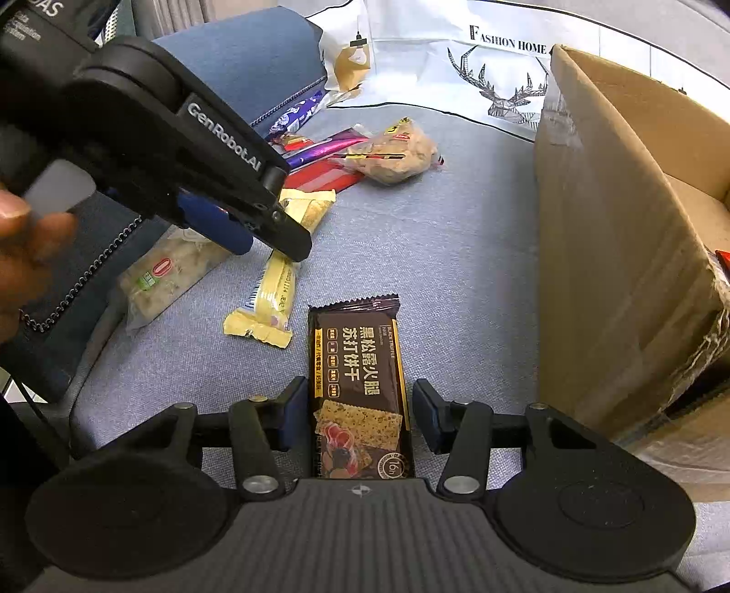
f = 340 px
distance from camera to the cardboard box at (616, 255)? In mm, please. 99 millimetres
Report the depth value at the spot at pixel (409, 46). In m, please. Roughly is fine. 0.42 metres
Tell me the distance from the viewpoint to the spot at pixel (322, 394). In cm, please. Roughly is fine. 13 centimetres
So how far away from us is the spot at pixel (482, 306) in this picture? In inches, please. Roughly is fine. 8 inches
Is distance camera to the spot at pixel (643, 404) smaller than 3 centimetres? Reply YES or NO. NO
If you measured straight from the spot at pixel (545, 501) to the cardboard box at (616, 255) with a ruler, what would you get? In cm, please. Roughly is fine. 10 centimetres
